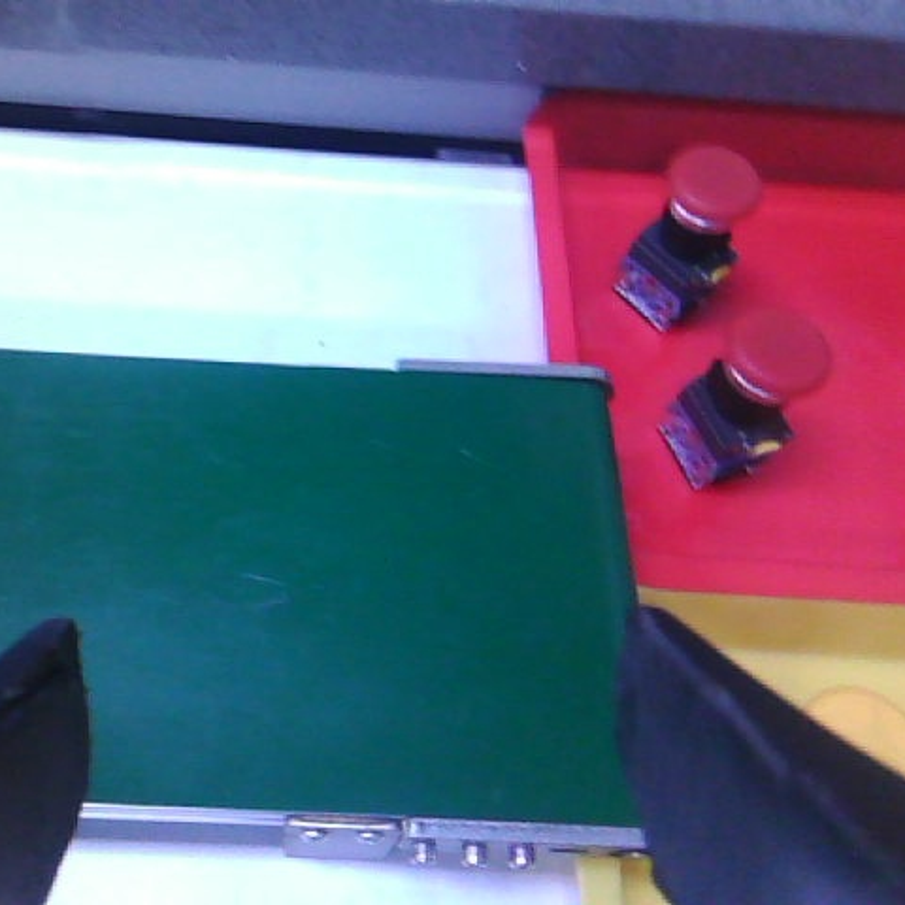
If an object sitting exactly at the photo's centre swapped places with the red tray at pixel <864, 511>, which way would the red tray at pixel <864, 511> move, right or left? Left
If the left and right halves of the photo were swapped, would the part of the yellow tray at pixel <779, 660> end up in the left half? Yes
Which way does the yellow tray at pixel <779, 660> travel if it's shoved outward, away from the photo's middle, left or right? Right
